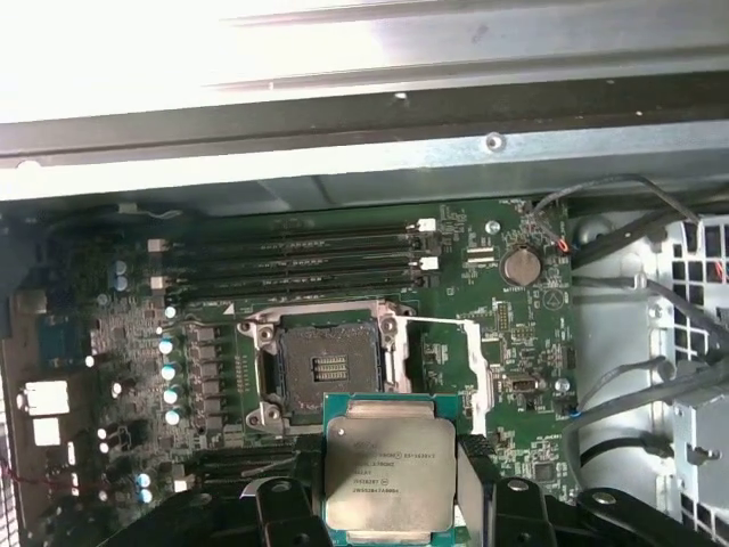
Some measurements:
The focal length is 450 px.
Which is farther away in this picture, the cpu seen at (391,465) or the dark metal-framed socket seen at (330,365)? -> dark metal-framed socket
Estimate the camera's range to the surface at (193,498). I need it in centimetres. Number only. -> 10.1
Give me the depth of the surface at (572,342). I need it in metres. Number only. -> 0.264
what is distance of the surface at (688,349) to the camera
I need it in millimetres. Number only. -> 257
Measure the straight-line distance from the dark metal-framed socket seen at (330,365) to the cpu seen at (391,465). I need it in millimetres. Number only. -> 121
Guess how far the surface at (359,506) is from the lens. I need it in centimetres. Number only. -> 14.5
